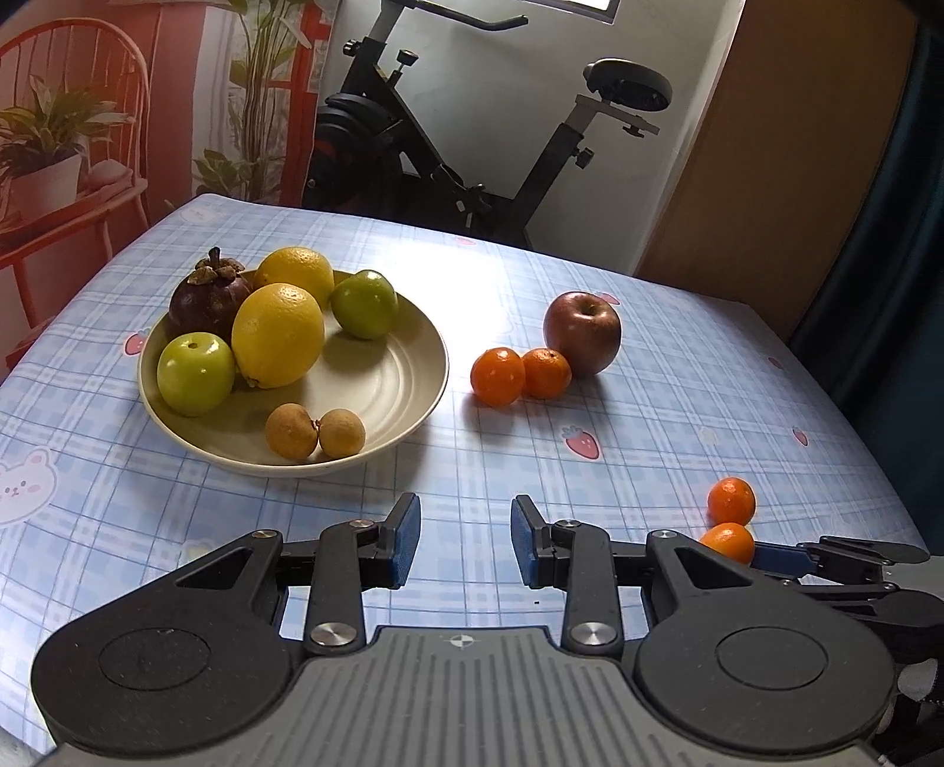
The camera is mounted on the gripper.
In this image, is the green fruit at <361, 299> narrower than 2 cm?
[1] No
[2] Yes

1

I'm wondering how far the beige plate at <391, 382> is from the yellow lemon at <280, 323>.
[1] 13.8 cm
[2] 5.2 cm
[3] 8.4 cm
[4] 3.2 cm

3

